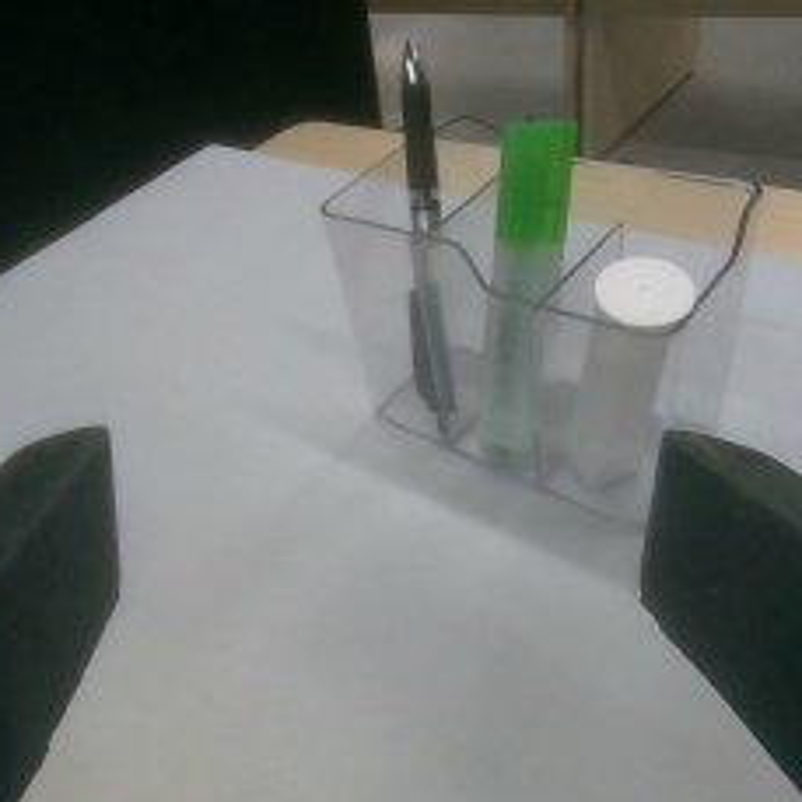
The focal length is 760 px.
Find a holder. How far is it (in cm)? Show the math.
Position in the image: (537, 376)
Opposite edges: (340, 273), (729, 362)
Apparent size = √((729 - 340)² + (362 - 273)²) = 399 px
Actual size ≈ 13.5 cm
Depth = focal length × actual size / apparent size = 760 × 13.5 / 399 = 25.7 cm
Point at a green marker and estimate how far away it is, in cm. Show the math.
Position in the image: (537, 176)
Opposite edges: (505, 462), (542, 121)
Apparent size = √((542 - 505)² + (462 - 121)²) = 343 px
Actual size ≈ 12.1 cm
Depth = focal length × actual size / apparent size = 760 × 12.1 / 343 = 26.8 cm
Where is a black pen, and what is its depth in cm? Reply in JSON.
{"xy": [422, 173], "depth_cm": 28.8}
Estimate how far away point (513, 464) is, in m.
0.289
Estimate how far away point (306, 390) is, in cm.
36.2
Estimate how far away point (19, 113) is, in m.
1.027
